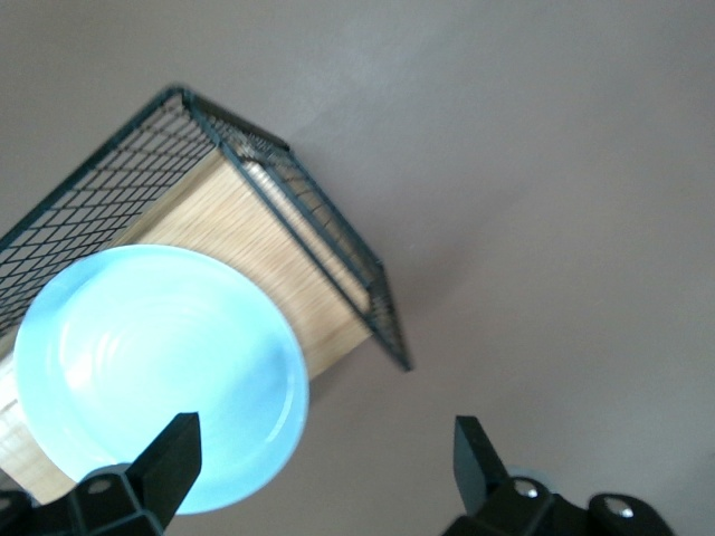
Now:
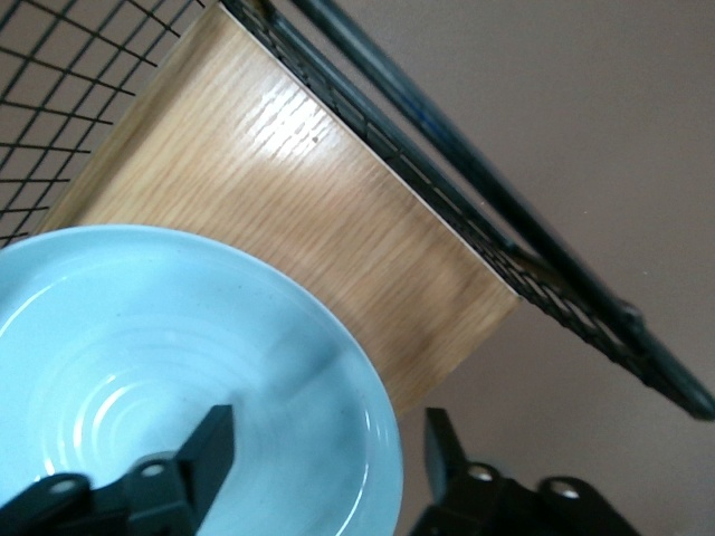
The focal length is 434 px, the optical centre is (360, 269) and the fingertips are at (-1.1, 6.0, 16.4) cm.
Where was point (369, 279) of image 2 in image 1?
[303, 293]
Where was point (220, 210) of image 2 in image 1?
[224, 242]
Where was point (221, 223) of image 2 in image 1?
[223, 250]
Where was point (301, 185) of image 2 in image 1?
[271, 235]
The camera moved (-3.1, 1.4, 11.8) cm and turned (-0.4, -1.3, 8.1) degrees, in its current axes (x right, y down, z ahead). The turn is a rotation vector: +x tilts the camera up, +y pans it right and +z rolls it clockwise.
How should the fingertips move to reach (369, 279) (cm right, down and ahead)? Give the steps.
In image 1: (303, 293)
Lens distortion: small
With the camera's turn undone = (303, 293) rotated by (0.4, 1.3, -8.1) degrees = (317, 297)
Shift in x = 317 − 369 = -52 px
Pixels from centre = 317 − 360 = -43 px
Depth = (focal length × move right − pixels from centre × move ahead) / shift = (434 × (-3.1) − (-43) × 11.8) / (-52) = (-1345.4 − (-507.4)) / (-52) = -838 / (-52) = 16.1 cm
Right of the camera = (x − centre x) × depth / focal length = (369 − 360) × 16.1 / 434 = 0.3 cm
Down from the camera = (y − centre y) × depth / focal length = (279 − 269) × 16.1 / 434 = 0.4 cm
Offset = (right, down, depth) − fingertips = (0.3, 0.4, 16.1) − (-1.1, 6.0, 16.4) = (1.4, -5.6, -0.3) cm
Would closing now pinch that exact spot? no
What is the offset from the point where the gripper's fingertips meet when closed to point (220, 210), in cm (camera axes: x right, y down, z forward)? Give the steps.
In image 1: (224, 242)
Lens distortion: small
With the camera's turn undone = (224, 242) rotated by (0.4, 1.3, -8.1) degrees = (232, 258)
Shift in y = 258 − 210 = 48 px
Pixels from centre = 258 − 269 = -11 px
Depth = (focal length × move down − pixels from centre × move ahead) / shift = (434 × 1.4 − (-11) × 11.8) / 48 = (607.6 − (-129.8)) / 48 = 737.4 / 48 = 15.4 cm
Right of the camera = (x − centre x) × depth / focal length = (220 − 360) × 15.4 / 434 = -5.0 cm
Down from the camera = (y − centre y) × depth / focal length = (210 − 269) × 15.4 / 434 = -2.1 cm
Offset = (right, down, depth) − fingertips = (-5.0, -2.1, 15.4) − (-1.1, 6.0, 16.4) = (-3.9, -8.1, -1.0) cm
Would closing now pinch that exact spot? no
